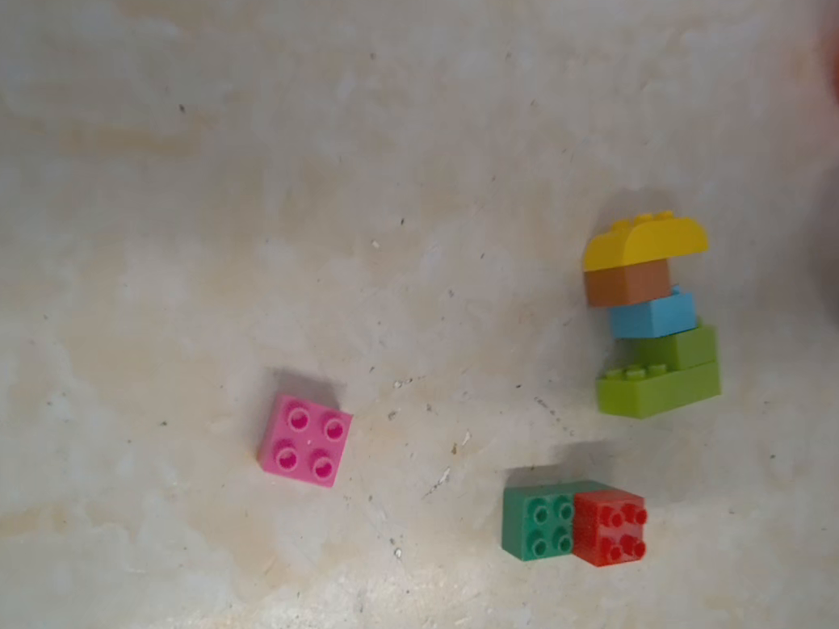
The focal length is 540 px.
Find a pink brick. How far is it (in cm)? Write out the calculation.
Pixel: (304, 436)
Edge pixels: (265, 430), (342, 453)
Span in the image = √((342 − 265)² + (453 − 430)²) = 80 px
Actual span ≈ 3.5 cm
Depth = focal length × actual span ÷ span in the image = 540 × 3.5 ÷ 80 = 23.6 cm
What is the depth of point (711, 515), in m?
0.357
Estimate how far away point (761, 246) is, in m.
0.363
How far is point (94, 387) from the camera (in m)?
0.216
